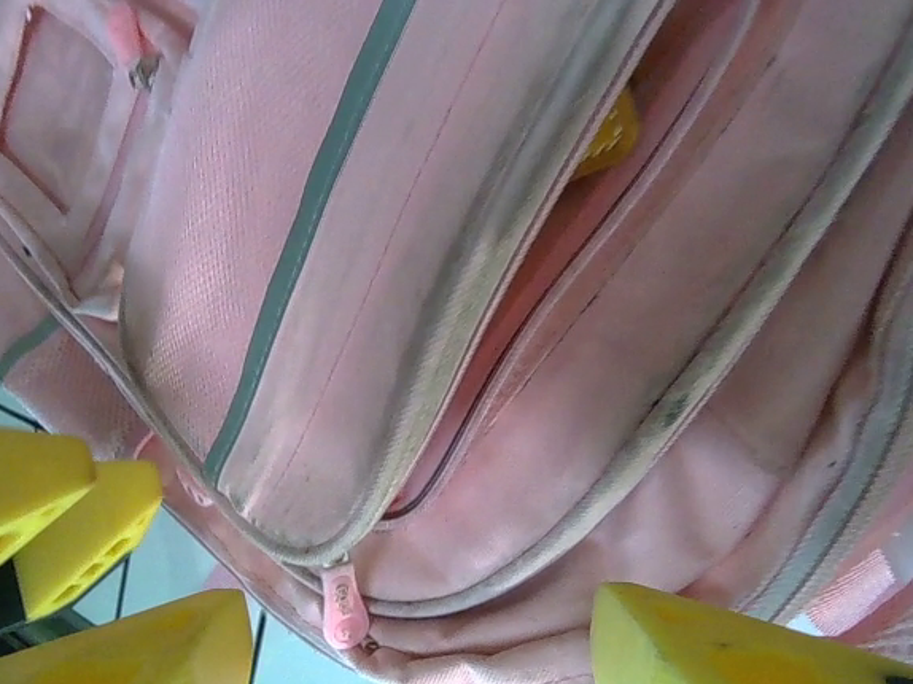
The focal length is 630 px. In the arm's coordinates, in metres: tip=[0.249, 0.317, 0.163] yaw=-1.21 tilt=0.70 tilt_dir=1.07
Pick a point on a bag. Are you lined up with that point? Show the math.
Bag: pixel (444, 385)
Where the gripper would land, going straight down: (547, 541)
Gap right in the picture ≈ -0.011 m
Gap up in the picture ≈ 0.037 m
Picture right, in the arm's axes = (cos(yaw), sin(yaw)) = (cos(-1.21), sin(-1.21)) = (0.353, -0.936)
Picture up, in the arm's axes = (-sin(yaw), cos(yaw)) = (0.936, 0.353)
Move = gap right · picture right + gap up · picture up = -0.011 · (0.353, -0.936) + 0.037 · (0.936, 0.353) = (0.031, 0.023) m
Target = tip + move = (0.249, 0.317) + (0.031, 0.023) = (0.280, 0.340) m
Distance to move = √(0.031² + 0.023²) = 0.039 m
Lined up (within 0.02 m)? 0.039 ≥ 0.02, so no
